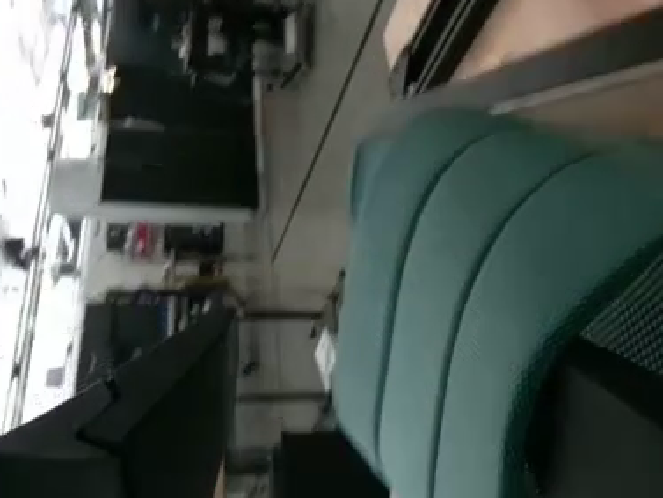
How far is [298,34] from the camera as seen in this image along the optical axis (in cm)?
444.7

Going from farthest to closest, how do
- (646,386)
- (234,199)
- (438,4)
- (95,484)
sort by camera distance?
(234,199) > (438,4) > (646,386) > (95,484)

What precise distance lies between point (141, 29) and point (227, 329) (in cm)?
501.5

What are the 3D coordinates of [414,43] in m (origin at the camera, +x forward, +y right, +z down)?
(0.609, 0.088, -0.222)

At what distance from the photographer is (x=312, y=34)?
4406 millimetres

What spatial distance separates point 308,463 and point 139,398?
8.773 feet

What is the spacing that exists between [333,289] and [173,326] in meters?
0.970

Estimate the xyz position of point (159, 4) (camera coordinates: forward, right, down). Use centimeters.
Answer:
(446.8, -138.8, -196.5)

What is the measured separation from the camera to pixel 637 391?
0.236 ft

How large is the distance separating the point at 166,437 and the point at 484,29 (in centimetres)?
51.9

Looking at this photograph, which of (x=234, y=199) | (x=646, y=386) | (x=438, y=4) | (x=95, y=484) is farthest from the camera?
(x=234, y=199)

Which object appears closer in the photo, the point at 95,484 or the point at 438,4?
the point at 95,484

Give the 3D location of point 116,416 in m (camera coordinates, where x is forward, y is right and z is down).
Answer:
(0.064, -0.024, 0.019)

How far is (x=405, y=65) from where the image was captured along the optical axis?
2.022 feet

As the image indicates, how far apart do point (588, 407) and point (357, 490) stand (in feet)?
8.810

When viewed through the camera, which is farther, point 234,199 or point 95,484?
point 234,199

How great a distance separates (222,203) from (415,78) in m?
4.916

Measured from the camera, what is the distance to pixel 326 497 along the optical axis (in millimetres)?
2512

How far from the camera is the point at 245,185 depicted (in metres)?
5.508

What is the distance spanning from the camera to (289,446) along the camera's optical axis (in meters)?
2.598

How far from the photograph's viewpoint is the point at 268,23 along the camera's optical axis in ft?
15.300

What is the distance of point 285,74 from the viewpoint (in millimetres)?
4785

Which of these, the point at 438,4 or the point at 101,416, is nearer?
the point at 101,416
